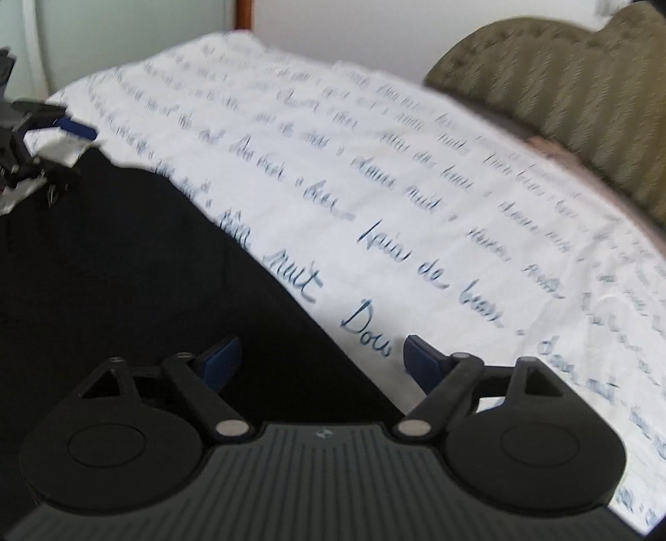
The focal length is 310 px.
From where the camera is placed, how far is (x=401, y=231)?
0.776 feet

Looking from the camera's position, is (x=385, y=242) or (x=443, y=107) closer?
(x=385, y=242)

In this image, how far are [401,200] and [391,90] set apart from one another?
0.286 metres

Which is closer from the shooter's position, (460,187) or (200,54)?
(460,187)

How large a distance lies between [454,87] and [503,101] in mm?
139

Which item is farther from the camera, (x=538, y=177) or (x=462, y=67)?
(x=462, y=67)

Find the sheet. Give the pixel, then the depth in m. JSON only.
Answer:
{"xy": [416, 187], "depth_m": 0.277}

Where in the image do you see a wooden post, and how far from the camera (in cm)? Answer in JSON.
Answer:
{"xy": [244, 13], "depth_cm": 87.0}

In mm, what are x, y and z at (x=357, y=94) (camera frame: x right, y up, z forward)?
(47, 256, 409)

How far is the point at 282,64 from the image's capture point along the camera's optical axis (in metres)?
0.503

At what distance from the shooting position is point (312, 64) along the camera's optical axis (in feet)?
1.634

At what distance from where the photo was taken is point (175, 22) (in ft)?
2.359

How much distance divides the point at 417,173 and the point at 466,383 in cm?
25.7

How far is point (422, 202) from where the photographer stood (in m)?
0.262

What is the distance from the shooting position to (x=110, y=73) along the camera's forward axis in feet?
1.492

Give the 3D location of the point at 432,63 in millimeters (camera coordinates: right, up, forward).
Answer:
(300, 574, 703)

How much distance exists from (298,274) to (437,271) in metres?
0.099

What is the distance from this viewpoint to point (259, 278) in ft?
0.548

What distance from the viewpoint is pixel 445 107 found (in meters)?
0.416
